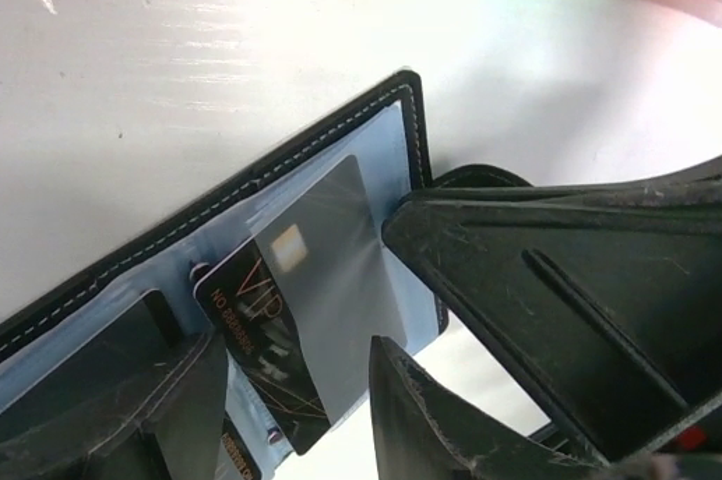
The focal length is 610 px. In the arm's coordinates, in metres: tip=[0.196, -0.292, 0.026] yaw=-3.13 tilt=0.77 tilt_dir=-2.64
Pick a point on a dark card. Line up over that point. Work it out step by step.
Dark card: pixel (236, 292)
Going straight down, the gripper lands at: (265, 324)
Error right in the picture: about -0.007 m
Error up in the picture: about 0.012 m
Picture right, in the arm's axes = (cos(yaw), sin(yaw)) = (cos(-3.13), sin(-3.13)) = (-1.000, -0.012)
Picture up, in the arm's axes = (-sin(yaw), cos(yaw)) = (0.012, -1.000)
Move = error right * picture right + error up * picture up = -0.007 * (-1.000, -0.012) + 0.012 * (0.012, -1.000) = (0.007, -0.012) m
Goal = tip + move = (0.196, -0.292) + (0.007, -0.012) = (0.203, -0.304) m
Distance to move = sqrt(0.007^2 + (-0.012)^2) = 0.014 m
Lined up before the move (within 0.02 m)? 0.014 < 0.02, so yes
